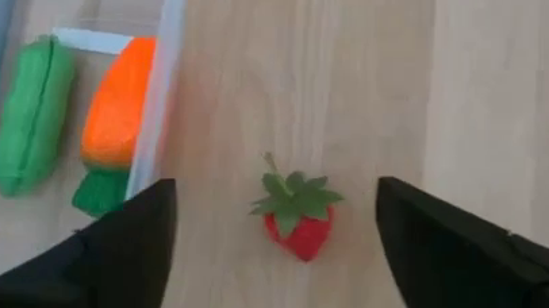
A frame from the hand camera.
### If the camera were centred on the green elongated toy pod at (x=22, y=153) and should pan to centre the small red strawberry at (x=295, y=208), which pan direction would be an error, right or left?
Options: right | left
left

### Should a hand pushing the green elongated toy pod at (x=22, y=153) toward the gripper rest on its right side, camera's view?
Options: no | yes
no

